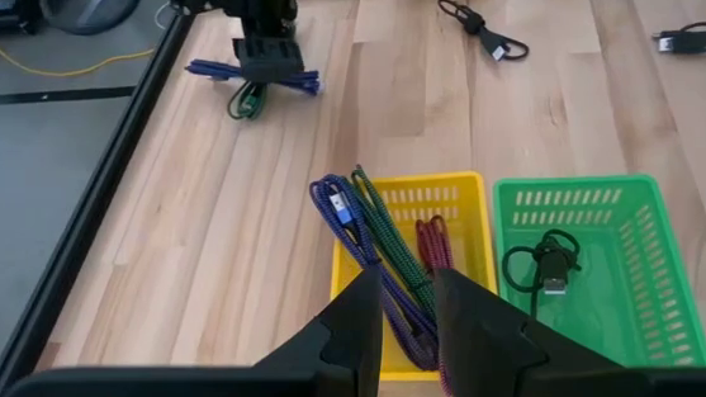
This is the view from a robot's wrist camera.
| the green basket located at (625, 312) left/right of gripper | right |
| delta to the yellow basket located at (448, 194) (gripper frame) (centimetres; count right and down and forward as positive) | [+5, +4, +22] |
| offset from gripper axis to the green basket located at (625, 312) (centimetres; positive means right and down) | [+18, +11] |
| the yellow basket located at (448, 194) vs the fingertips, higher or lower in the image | higher |
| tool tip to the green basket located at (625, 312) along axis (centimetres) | 16 |
